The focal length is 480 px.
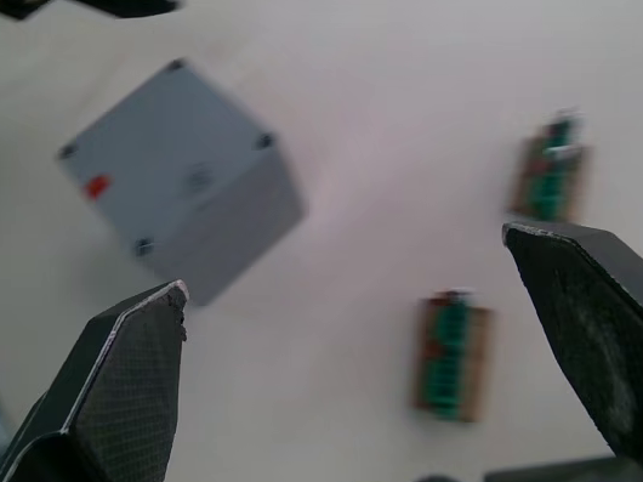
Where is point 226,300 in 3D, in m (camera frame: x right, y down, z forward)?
(-0.043, 0.027, 0.211)

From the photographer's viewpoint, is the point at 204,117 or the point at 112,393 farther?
the point at 204,117

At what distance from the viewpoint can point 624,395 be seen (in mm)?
68

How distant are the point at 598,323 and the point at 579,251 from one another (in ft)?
0.038

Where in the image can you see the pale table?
[407,66]

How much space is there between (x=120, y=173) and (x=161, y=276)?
0.140 ft

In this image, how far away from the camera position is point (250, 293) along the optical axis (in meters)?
0.211

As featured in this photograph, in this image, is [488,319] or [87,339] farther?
[488,319]

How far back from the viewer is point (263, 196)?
0.618 feet

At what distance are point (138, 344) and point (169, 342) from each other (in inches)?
0.49

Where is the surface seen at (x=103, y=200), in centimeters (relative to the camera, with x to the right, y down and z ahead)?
(-8.1, -1.5, 17.3)

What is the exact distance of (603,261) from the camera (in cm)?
7.3

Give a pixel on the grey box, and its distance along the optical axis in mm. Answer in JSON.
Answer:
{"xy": [182, 176], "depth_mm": 173}

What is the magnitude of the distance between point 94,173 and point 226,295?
7.5 cm

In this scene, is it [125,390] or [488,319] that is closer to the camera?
[125,390]

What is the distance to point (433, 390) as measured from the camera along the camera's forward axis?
0.551 feet

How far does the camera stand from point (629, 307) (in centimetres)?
6.5

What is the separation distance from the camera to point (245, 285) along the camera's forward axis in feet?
0.698

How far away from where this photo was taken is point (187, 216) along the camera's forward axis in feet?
0.542
